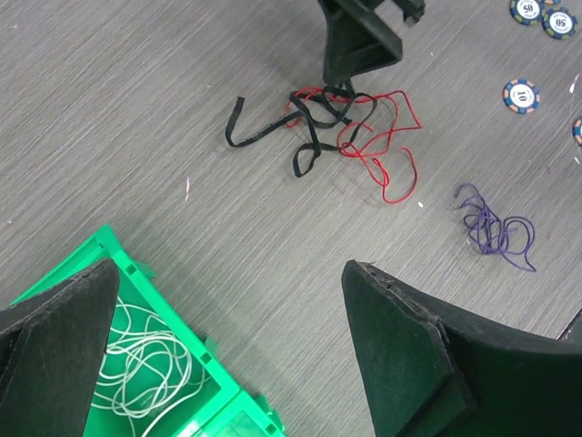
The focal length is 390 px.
- How close are the fingertips to the green tray at column 158, row 296, distance-wise?
- Close to 0.171 meters.
